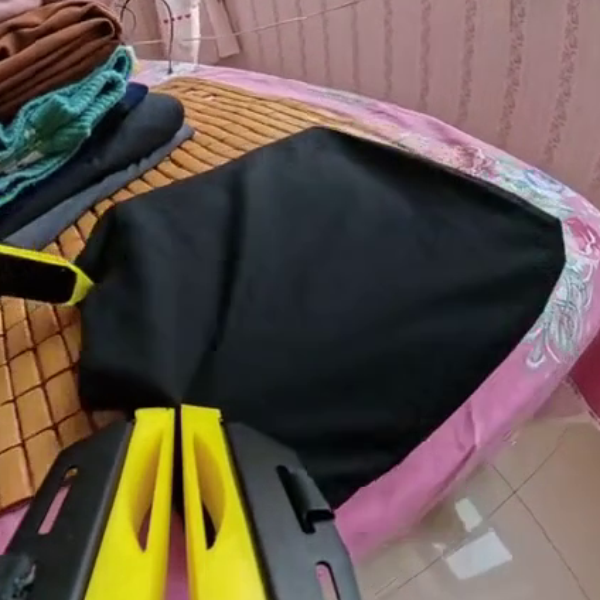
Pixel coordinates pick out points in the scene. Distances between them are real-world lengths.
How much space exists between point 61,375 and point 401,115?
1.979ft

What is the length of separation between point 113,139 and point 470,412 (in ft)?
1.533

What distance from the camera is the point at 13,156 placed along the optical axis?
361mm

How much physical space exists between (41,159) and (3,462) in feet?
1.167

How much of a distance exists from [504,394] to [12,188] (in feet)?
1.688

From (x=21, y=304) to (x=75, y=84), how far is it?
0.269 metres

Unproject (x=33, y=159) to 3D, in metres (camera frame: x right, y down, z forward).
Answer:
(-0.286, -0.182, 0.385)

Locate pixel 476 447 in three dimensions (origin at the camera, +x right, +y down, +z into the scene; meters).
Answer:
(0.137, 0.100, 0.280)

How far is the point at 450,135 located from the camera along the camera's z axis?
56.0cm

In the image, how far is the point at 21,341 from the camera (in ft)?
0.915

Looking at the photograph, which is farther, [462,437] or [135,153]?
[135,153]

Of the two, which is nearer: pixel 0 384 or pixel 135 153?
pixel 0 384

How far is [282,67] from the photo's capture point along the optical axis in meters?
1.499

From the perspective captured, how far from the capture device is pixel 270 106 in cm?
65.8

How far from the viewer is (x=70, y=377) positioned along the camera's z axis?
253 mm

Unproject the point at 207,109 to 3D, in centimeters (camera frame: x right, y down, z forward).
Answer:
(-14.0, -34.2, 67.5)

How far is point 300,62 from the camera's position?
1425 millimetres

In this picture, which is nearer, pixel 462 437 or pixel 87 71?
pixel 462 437

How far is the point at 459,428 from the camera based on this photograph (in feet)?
0.934

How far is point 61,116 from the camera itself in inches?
14.50

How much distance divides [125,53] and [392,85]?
0.971m
